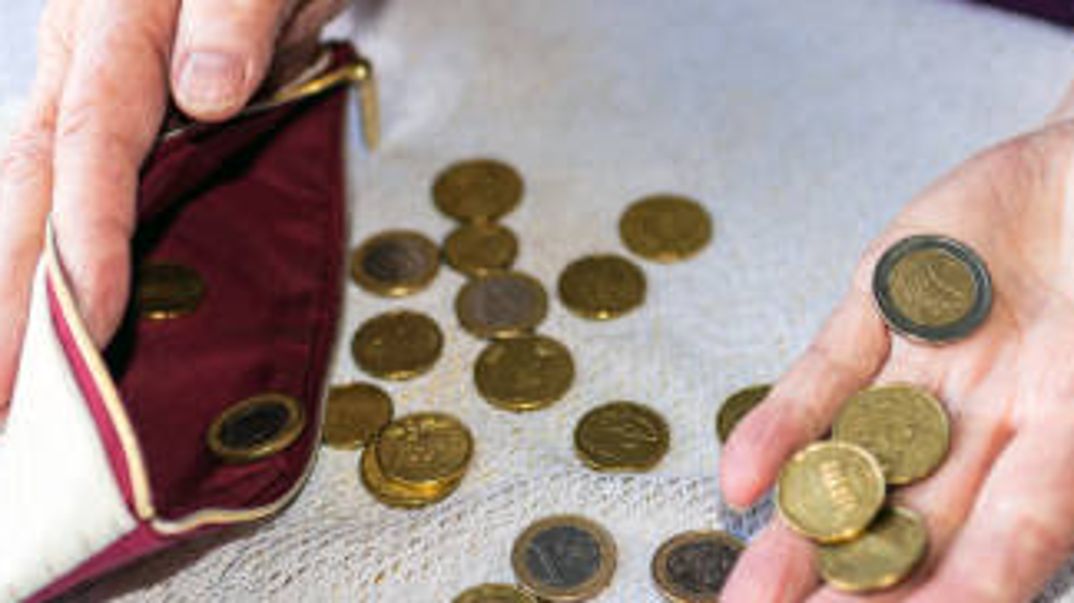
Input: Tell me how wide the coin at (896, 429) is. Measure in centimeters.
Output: The coin at (896, 429): about 2.3 cm.
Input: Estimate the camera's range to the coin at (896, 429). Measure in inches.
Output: It's roughly 17.7 in from the lens.
